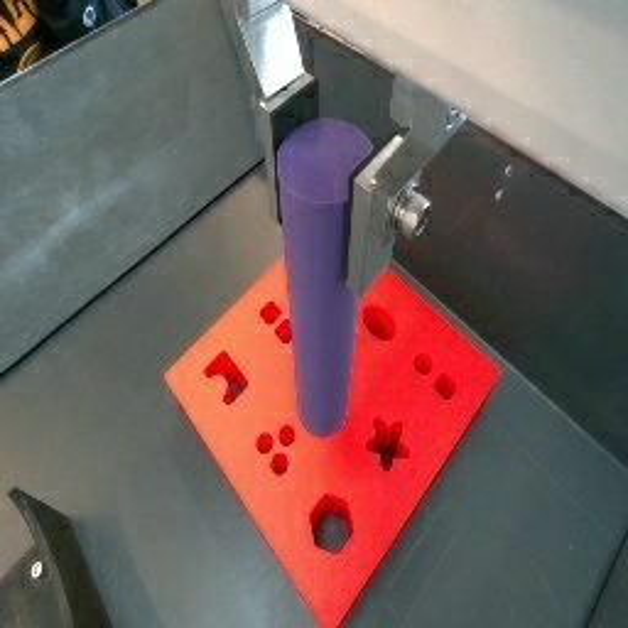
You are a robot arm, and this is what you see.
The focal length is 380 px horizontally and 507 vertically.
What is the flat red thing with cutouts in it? A board with shaped holes
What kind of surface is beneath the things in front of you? A flat, dark grey surface
Measure how far the peg at (315, 298) and point (445, 435) are from each other. Give it in centimetres. 22.8
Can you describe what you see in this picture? A metal gripper holds a purple cylinder upright over a red board with variously shaped holes, on a dark grey surface with grey walls around it.
How far into the scene is point (531, 273), counting from the camera in centimetres? 35.7
